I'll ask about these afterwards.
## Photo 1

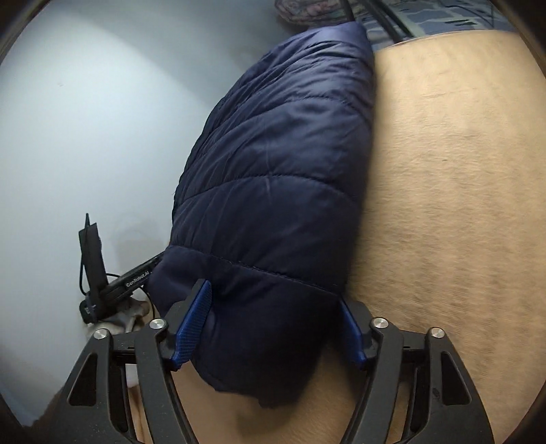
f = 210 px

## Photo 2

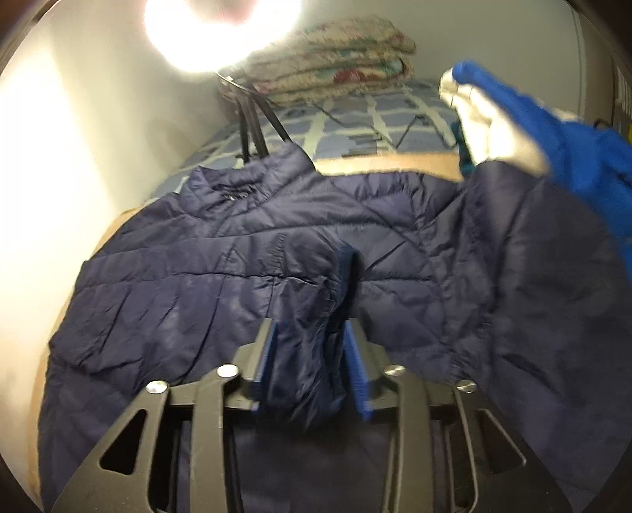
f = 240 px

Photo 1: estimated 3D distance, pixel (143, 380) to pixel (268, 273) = 6.6 centimetres
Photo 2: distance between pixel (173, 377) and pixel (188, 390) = 14.9 centimetres
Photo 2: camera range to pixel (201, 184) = 41.4 centimetres
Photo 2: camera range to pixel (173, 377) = 17.1 centimetres
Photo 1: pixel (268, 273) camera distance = 9.0 centimetres
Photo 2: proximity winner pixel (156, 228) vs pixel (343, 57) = pixel (156, 228)
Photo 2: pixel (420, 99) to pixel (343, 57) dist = 35.2 centimetres
